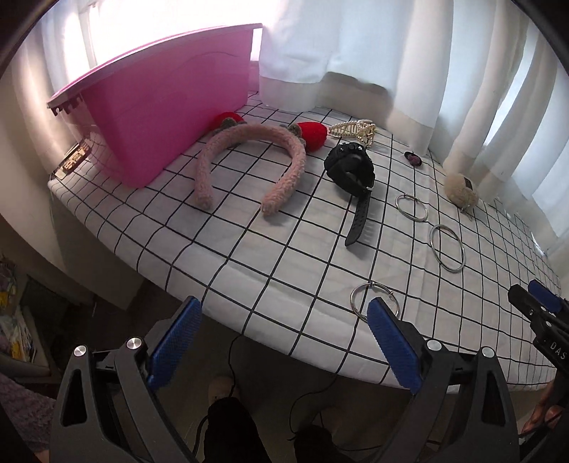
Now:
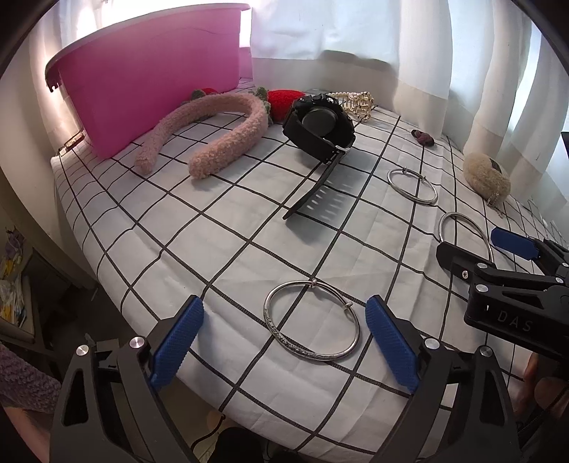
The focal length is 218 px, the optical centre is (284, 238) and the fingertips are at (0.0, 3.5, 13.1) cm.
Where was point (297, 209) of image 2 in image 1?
[356, 239]
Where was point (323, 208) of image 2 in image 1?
[363, 234]
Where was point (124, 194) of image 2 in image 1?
[195, 231]
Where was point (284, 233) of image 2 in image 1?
[348, 255]
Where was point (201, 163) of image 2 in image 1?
[275, 205]
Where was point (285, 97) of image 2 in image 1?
[313, 132]
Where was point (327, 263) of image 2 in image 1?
[375, 270]
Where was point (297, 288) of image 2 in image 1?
[363, 288]
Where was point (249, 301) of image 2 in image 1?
[342, 301]
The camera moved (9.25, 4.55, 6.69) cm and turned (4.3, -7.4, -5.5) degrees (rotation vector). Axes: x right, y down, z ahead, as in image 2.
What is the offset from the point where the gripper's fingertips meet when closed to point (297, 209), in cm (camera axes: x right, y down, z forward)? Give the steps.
Same point in image 1: (356, 239)
Lens distortion: small
Corrected for the turn = (356, 239) rotated by (-4.3, 7.4, 5.5) degrees = (388, 265)
Shift in x = 388 - 297 = 91 px
Pixels from centre = 388 - 284 = 104 px
Depth = (focal length × move right - pixels from centre × move ahead) / shift = (218 × 9.25 - 104 × 6.69) / 91 = (2016.5 - 695.76) / 91 = 1320.74 / 91 = 14.5 cm
Right of the camera = (x - centre x) × depth / focal length = (297 - 284) × 14.5 / 218 = 0.9 cm
Down from the camera = (y - centre y) × depth / focal length = (209 - 238) × 14.5 / 218 = -1.9 cm
Offset = (right, down, depth) - fingertips = (0.9, -1.9, 14.5) - (0.0, 3.5, 13.1) = (0.9, -5.4, 1.4) cm
Between the fingers? no
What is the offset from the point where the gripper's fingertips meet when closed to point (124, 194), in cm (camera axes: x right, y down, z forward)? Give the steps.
Same point in image 1: (195, 231)
Lens distortion: too large to triangulate
Depth by eye ≈ 17.3 cm
Right of the camera ≈ -16.2 cm
Down from the camera ≈ -4.3 cm
Offset = (right, down, depth) - fingertips = (-16.2, -4.3, 17.3) - (0.0, 3.5, 13.1) = (-16.2, -7.8, 4.2) cm
Between the fingers? no
